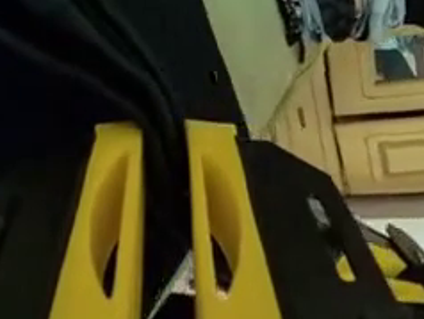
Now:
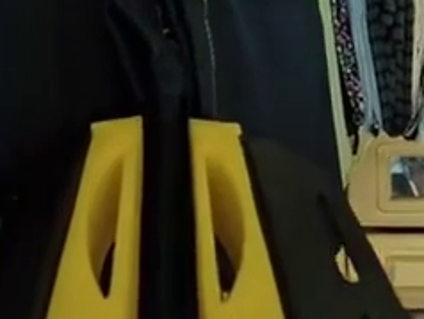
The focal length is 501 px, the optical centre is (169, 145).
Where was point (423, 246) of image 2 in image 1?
[415, 130]
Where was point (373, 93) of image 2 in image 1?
out of view
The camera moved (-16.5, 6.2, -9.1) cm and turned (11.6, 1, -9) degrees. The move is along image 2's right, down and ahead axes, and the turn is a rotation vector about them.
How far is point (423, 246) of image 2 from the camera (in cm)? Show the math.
Match in image 1: (415, 130)
Lens distortion: too large to triangulate
Depth ≈ 223.3 cm
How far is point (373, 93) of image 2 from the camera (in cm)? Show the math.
Match in image 1: out of view, so can't triangulate
Depth ≈ 102.6 cm
